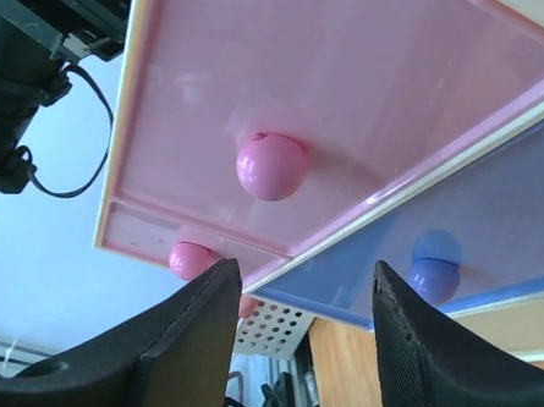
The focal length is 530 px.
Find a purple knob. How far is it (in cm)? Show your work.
Location: (435, 273)
Edge pixels: (409, 276), (457, 286)
Apparent span = √((457 - 409)² + (286 - 276)²) = 49 px
Physical span ≈ 1.8 cm
Distance from the camera = focal length · physical span / apparent span = 530 · 1.8 / 49 = 19.5 cm
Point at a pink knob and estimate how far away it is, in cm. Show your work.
Location: (274, 155)
Edge pixels: (239, 156), (304, 178)
Apparent span = √((304 - 239)² + (178 - 156)²) = 69 px
Physical span ≈ 1.8 cm
Distance from the camera = focal length · physical span / apparent span = 530 · 1.8 / 69 = 13.8 cm
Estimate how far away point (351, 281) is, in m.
0.23
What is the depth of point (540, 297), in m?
0.20
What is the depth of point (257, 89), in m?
0.13
